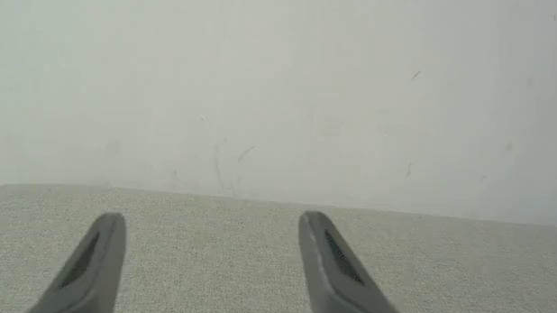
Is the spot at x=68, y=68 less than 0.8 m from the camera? yes
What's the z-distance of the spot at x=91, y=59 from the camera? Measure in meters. 0.528 m
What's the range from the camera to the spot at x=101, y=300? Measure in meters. 0.078 m
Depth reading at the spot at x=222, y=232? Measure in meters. 0.394 m
